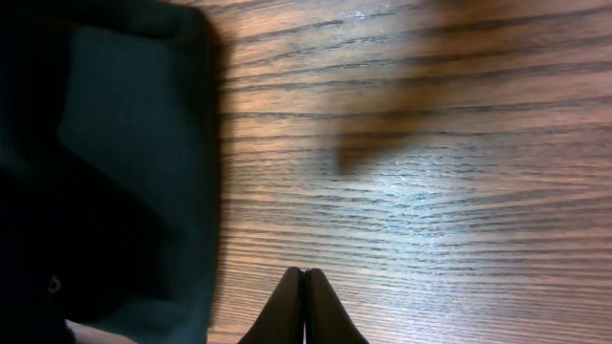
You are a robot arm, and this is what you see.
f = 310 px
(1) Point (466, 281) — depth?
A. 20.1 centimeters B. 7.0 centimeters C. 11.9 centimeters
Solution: C. 11.9 centimeters
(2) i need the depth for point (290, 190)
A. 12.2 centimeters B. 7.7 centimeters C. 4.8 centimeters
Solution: A. 12.2 centimeters
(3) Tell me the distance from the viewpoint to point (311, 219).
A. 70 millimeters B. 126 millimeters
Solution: B. 126 millimeters
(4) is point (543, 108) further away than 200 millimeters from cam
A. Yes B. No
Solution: B. No
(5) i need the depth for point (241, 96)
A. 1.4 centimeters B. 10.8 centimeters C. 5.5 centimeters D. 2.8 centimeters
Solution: B. 10.8 centimeters
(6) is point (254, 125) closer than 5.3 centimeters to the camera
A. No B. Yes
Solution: A. No
